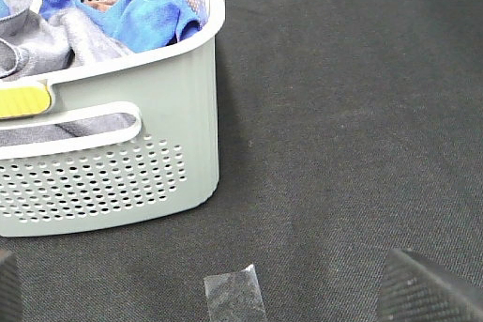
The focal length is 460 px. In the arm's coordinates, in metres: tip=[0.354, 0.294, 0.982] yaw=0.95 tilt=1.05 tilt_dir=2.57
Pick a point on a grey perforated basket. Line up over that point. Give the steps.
Grey perforated basket: at (89, 174)
Where the gripper would land: below the image
Offset right in the image: about -0.096 m
Offset up in the image: about 0.169 m
Image right, in the arm's axes = (cos(yaw), sin(yaw)) = (cos(0.95), sin(0.95)) = (0.582, 0.813)
Image up, in the arm's axes = (-sin(yaw), cos(yaw)) = (-0.813, 0.582)
Move = offset right * image right + offset up * image up = -0.096 * (0.582, 0.813) + 0.169 * (-0.813, 0.582) = (-0.193, 0.020) m
Goal = tip + move = (0.354, 0.294) + (-0.193, 0.020) = (0.161, 0.314) m
Length of the move = sqrt((-0.193)^2 + 0.020^2) = 0.194 m
Lined up before the move (within 0.02 m)? 0.194 >= 0.02, so no
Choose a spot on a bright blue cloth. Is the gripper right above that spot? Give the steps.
Bright blue cloth: at (148, 11)
Where the gripper would land: below the image
Offset right in the image: about -0.068 m
Offset up in the image: about 0.395 m
Image right, in the arm's axes = (cos(yaw), sin(yaw)) = (cos(0.95), sin(0.95)) = (0.582, 0.813)
Image up, in the arm's axes = (-sin(yaw), cos(yaw)) = (-0.813, 0.582)
Move = offset right * image right + offset up * image up = -0.068 * (0.582, 0.813) + 0.395 * (-0.813, 0.582) = (-0.361, 0.175) m
Goal = tip + move = (0.354, 0.294) + (-0.361, 0.175) = (-0.007, 0.469) m
Length of the move = sqrt((-0.361)^2 + 0.175^2) = 0.401 m
Lined up (within 0.02 m)? 0.401 >= 0.02, so no
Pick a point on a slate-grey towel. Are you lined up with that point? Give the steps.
Slate-grey towel: at (43, 46)
Where the gripper would land: below the image
Offset right in the image: about -0.159 m
Offset up in the image: about 0.313 m
Image right, in the arm's axes = (cos(yaw), sin(yaw)) = (cos(0.95), sin(0.95)) = (0.582, 0.813)
Image up, in the arm's axes = (-sin(yaw), cos(yaw)) = (-0.813, 0.582)
Move = offset right * image right + offset up * image up = -0.159 * (0.582, 0.813) + 0.313 * (-0.813, 0.582) = (-0.347, 0.053) m
Goal = tip + move = (0.354, 0.294) + (-0.347, 0.053) = (0.007, 0.347) m
Length of the move = sqrt((-0.347)^2 + 0.053^2) = 0.351 m
Lined up (within 0.02 m)? 0.351 >= 0.02, so no
